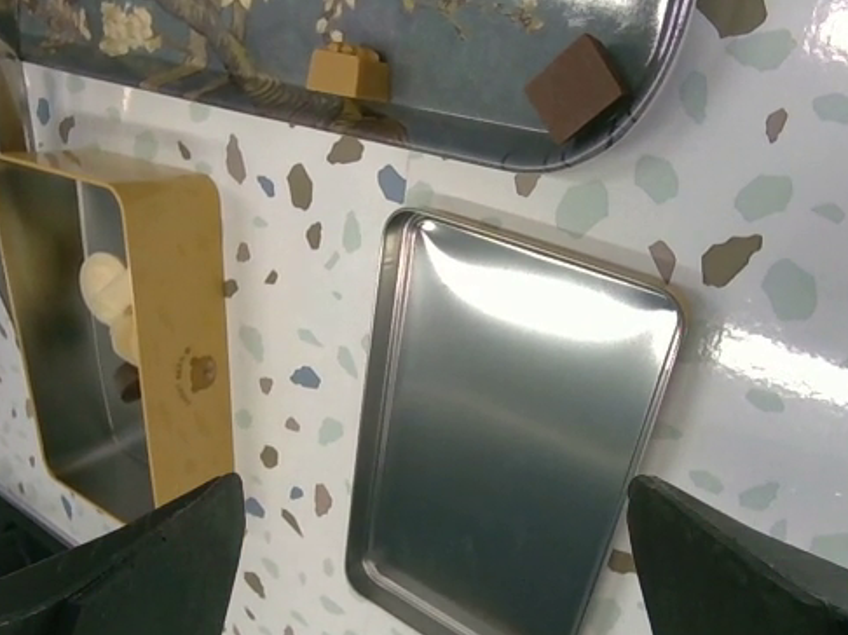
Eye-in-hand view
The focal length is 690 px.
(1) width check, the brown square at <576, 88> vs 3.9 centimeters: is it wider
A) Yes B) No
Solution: B
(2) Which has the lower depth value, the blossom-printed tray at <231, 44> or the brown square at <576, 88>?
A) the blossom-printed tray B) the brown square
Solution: B
